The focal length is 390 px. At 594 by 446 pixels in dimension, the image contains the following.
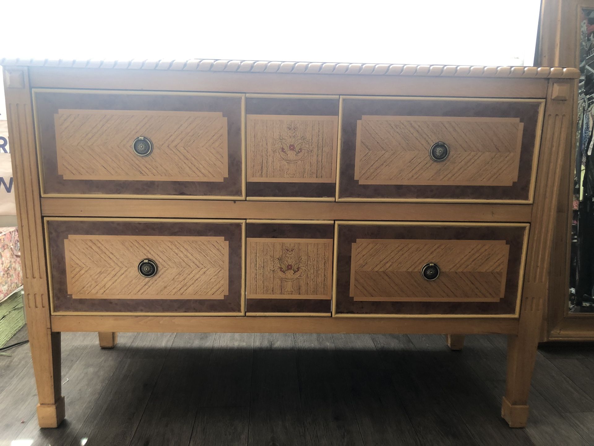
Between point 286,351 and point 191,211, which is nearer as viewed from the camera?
point 191,211

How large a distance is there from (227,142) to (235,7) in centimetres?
83

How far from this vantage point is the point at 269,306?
1.03 metres

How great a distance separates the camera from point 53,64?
0.90 meters

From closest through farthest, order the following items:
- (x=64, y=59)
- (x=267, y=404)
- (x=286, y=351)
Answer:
(x=64, y=59) → (x=267, y=404) → (x=286, y=351)

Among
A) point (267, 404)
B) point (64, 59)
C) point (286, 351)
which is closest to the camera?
point (64, 59)

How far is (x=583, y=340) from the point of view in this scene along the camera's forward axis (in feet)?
5.01

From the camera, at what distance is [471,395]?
124 centimetres

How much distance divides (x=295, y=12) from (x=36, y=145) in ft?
3.43

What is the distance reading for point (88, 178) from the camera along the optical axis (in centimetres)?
96

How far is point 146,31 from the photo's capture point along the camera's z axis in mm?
1497

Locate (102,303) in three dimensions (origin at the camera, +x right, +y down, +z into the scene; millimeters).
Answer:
(-505, 210, 1016)

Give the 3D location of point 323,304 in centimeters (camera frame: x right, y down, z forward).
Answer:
(7, 22, 104)

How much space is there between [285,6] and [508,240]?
1159mm

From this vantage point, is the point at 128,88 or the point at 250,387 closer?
the point at 128,88

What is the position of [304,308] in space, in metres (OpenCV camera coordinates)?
(0.02, 0.23, 1.04)

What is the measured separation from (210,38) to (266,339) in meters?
1.20

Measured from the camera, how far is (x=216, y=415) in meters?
1.12

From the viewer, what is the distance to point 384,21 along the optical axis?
1513mm

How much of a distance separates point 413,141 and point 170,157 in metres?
0.60

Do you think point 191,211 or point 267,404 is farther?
point 267,404

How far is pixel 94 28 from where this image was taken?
1.50 meters

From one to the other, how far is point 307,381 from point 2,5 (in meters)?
1.81
